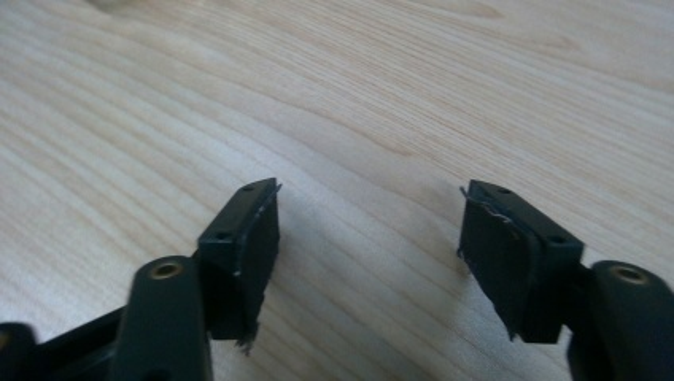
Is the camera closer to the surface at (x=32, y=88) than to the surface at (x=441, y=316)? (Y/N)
N
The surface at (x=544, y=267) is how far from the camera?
Roughly 6.4 centimeters from the viewpoint.
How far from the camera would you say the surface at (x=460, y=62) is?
It's about 14.7 centimeters away.
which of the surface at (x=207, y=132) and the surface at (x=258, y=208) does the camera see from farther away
Looks like the surface at (x=207, y=132).
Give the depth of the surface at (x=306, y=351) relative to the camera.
About 9.5 centimeters from the camera.
